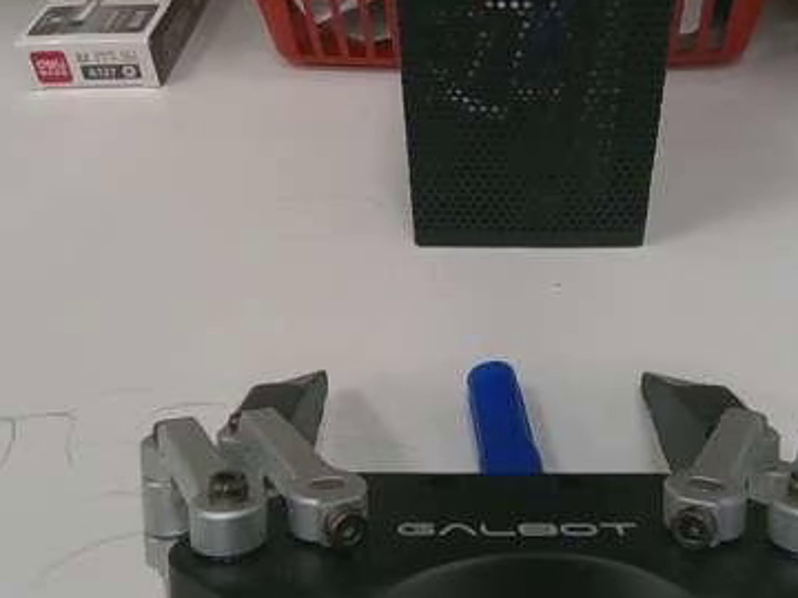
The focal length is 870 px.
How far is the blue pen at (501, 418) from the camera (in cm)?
20.2
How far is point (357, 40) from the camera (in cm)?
35.3
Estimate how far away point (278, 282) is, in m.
0.266
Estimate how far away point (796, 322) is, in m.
0.243
